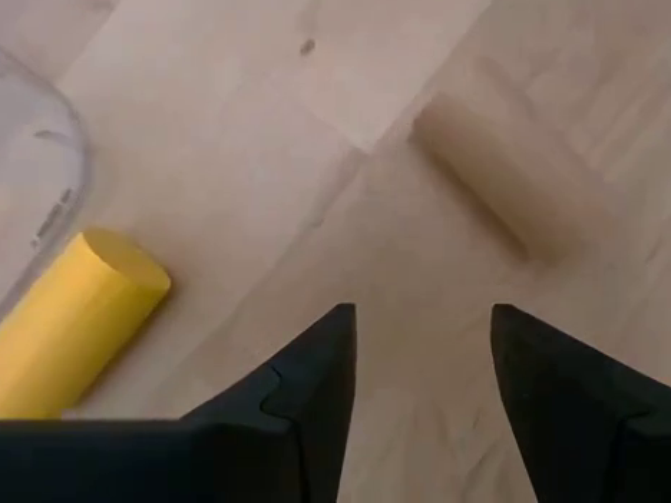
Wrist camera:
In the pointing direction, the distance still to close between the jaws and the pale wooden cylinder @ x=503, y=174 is 5.6 centimeters.
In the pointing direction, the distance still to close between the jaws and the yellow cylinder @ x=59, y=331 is 1.2 centimeters.
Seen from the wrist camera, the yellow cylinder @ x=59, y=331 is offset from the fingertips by 9.5 centimeters left.
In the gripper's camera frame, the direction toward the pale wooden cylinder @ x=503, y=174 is up.
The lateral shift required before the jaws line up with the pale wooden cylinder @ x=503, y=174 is 3.1 centimeters right.
